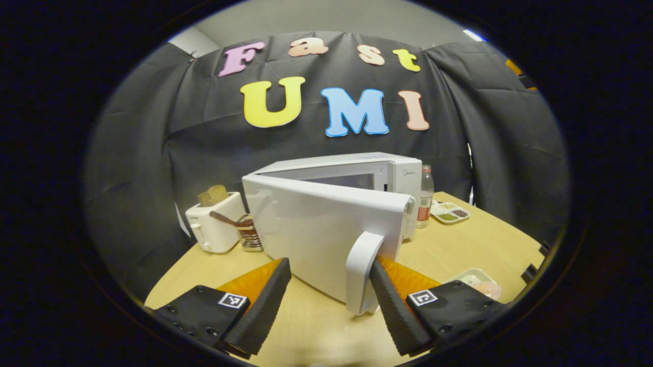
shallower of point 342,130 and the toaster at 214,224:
the toaster at 214,224
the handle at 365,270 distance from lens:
120 millimeters
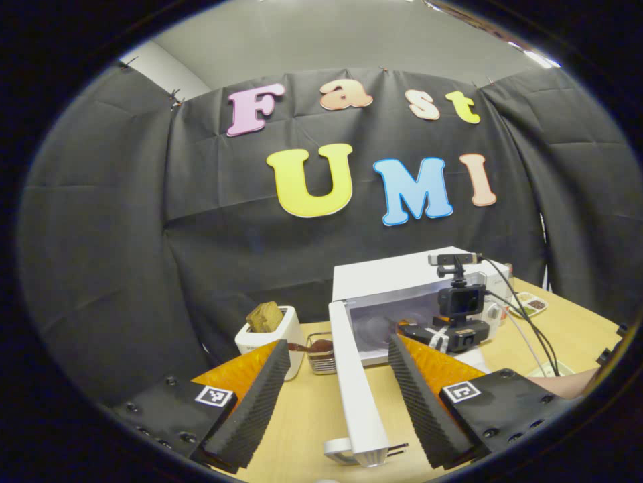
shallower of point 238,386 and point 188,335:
point 238,386
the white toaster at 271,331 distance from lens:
524 millimeters
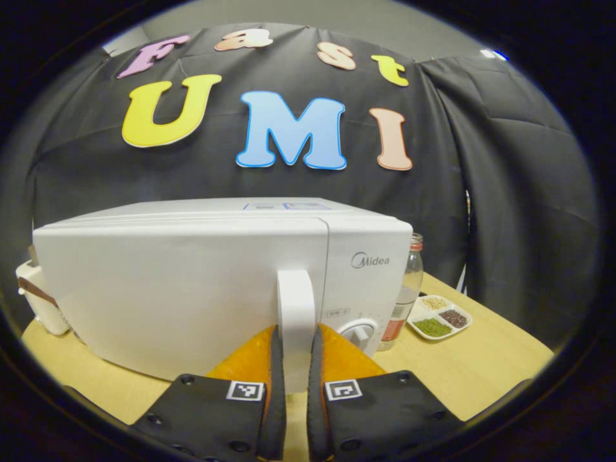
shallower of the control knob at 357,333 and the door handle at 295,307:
the door handle
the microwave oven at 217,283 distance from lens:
127 millimeters
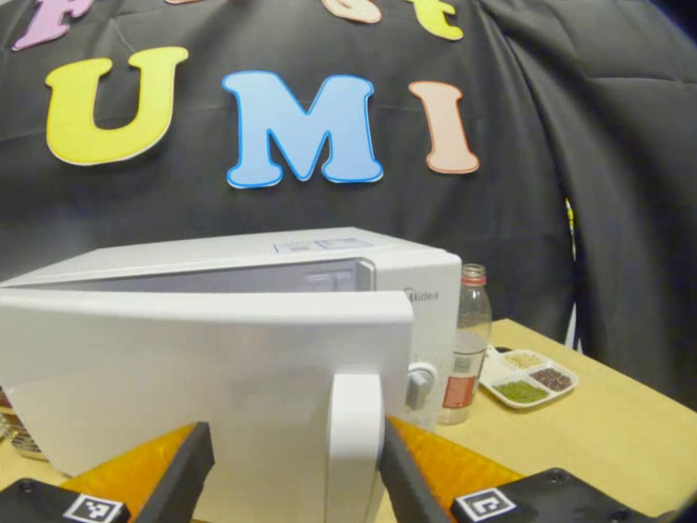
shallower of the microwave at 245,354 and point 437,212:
the microwave at 245,354
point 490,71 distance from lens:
892 millimeters
